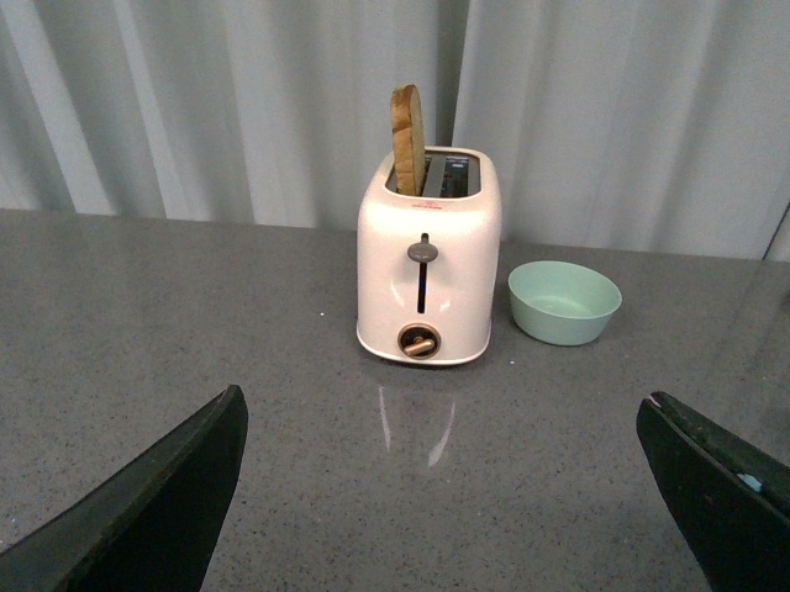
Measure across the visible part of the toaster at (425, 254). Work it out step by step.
Physical size ≈ 12.1 cm
Edge pixels: (357, 252), (497, 258)
Apparent size = √((497 - 357)² + (258 - 252)²) = 140 px
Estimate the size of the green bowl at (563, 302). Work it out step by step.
Physical size ≈ 11.2 cm
Edge pixels: (511, 303), (620, 303)
Apparent size = 620 - 511 = 109 px
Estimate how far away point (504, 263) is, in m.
0.688
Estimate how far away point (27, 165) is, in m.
0.779
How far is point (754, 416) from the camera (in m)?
0.432
